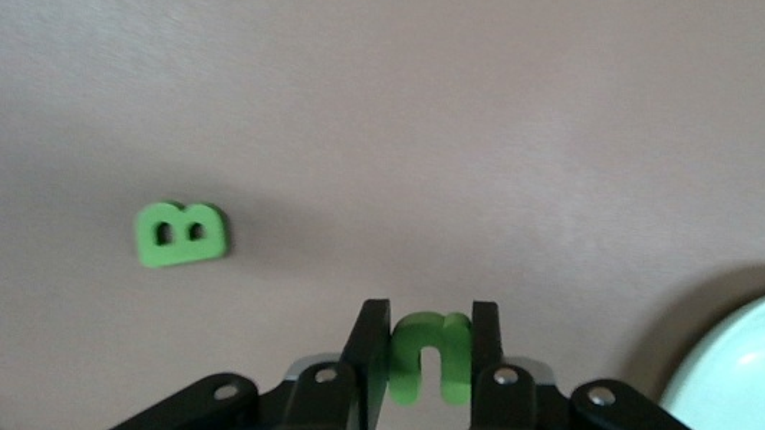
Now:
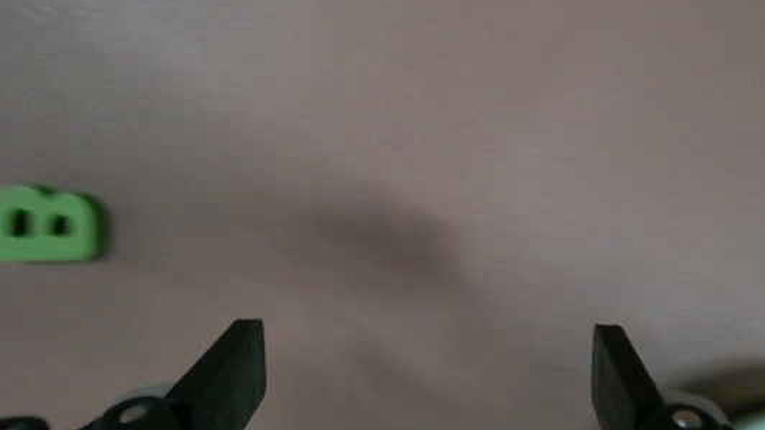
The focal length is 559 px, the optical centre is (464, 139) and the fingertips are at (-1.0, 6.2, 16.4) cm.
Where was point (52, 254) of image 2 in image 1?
[192, 255]
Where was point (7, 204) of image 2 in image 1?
[152, 220]
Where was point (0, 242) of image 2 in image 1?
[151, 251]
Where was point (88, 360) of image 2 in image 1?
[232, 339]
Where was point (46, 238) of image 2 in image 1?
[186, 243]
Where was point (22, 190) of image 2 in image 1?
[161, 206]
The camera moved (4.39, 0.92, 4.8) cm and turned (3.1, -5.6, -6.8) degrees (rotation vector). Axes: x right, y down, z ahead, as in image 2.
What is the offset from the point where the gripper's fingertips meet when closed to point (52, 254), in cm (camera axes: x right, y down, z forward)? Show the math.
Same point in image 1: (192, 255)
Lens distortion: small
With the camera's turn undone = (192, 255) rotated by (-3.1, 5.6, 6.8) degrees = (241, 252)
Shift in x = 241 − 52 = 189 px
Pixels from centre = 241 − 464 = -223 px
Depth = (focal length × move right − pixels from centre × move ahead) / shift = (559 × 4.39 − (-223) × 4.8) / 189 = (2454.01 − (-1070.4)) / 189 = 3524.41 / 189 = 18.6 cm
Right of the camera ≈ -13.9 cm
Down from the camera ≈ 3.8 cm
From the fingertips = (right, down, depth) − fingertips = (-13.9, 3.8, 18.6) − (-1.0, 6.2, 16.4) = (-12.9, -2.4, 2.2) cm
Between the fingers? no
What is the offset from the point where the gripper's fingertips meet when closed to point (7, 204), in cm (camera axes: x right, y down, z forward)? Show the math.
Same point in image 1: (152, 220)
Lens distortion: small
With the camera's turn undone = (152, 220) rotated by (-3.1, 5.6, 6.8) degrees = (209, 213)
Shift in x = 209 − 7 = 202 px
Pixels from centre = 209 − 464 = -255 px
Depth = (focal length × move right − pixels from centre × move ahead) / shift = (559 × 4.39 − (-255) × 4.8) / 202 = (2454.01 − (-1224)) / 202 = 3678.01 / 202 = 18.2 cm
Right of the camera = (x − centre x) × depth / focal length = (7 − 464) × 18.2 / 559 = -14.9 cm
Down from the camera = (y − centre y) × depth / focal length = (204 − 139) × 18.2 / 559 = 2.1 cm
From the fingertips = (right, down, depth) − fingertips = (-14.9, 2.1, 18.2) − (-1.0, 6.2, 16.4) = (-13.9, -4.1, 1.8) cm
Between the fingers? no
